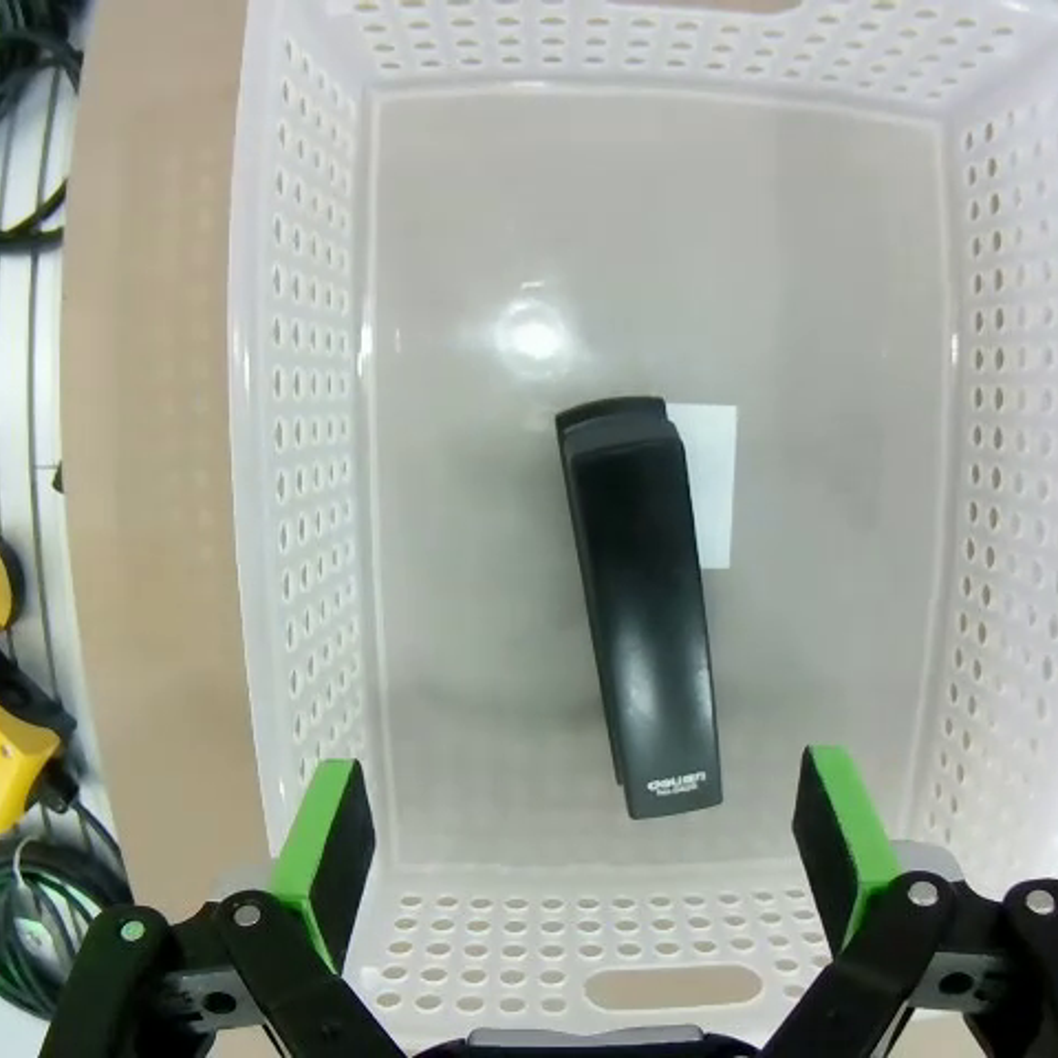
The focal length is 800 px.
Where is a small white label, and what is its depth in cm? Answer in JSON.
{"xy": [706, 424], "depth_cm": 23.8}
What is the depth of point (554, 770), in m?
0.26
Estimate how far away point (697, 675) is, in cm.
20.5
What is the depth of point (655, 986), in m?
0.21
